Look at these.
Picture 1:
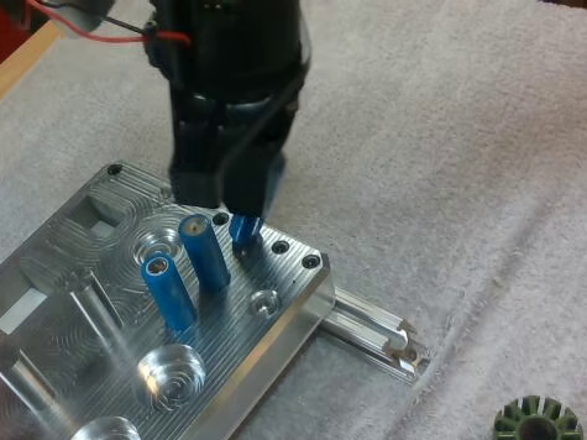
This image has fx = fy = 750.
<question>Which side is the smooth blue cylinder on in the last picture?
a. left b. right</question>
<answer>a. left</answer>
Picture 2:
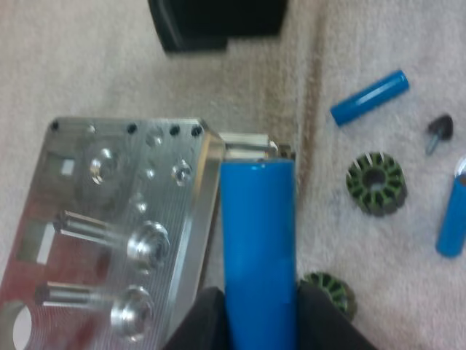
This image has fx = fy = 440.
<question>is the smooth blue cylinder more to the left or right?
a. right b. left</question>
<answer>a. right</answer>
